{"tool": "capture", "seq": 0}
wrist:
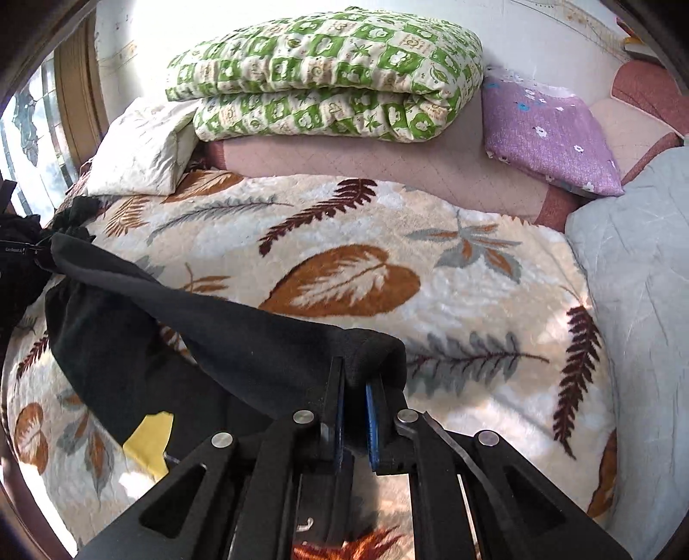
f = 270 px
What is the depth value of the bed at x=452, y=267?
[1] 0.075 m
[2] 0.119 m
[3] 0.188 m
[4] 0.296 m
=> [4]
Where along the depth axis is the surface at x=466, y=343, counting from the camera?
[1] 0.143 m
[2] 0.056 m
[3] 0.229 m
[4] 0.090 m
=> [3]
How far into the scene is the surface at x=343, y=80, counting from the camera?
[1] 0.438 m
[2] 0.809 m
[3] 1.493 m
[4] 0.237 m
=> [4]
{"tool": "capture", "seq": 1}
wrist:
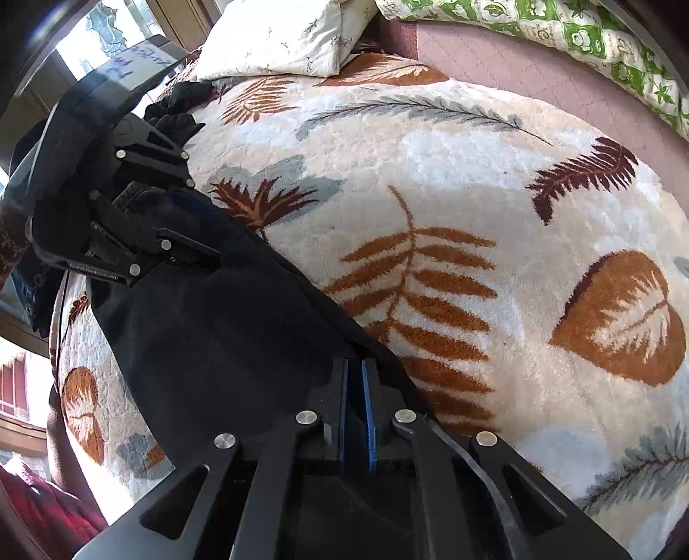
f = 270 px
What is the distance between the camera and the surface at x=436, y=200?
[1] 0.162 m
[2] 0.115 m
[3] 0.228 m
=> [1]
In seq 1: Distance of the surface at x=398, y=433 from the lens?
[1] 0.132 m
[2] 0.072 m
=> [2]
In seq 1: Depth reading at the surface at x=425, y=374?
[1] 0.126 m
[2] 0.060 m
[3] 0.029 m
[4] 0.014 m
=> [1]
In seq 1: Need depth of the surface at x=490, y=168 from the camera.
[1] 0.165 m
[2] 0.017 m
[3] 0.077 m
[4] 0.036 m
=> [1]
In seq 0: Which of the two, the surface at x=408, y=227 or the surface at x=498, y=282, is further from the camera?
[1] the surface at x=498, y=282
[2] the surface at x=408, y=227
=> [2]
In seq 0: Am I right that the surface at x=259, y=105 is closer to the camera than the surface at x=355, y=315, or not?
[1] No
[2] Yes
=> [1]
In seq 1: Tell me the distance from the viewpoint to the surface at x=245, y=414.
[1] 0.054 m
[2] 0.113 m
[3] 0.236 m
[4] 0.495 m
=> [2]
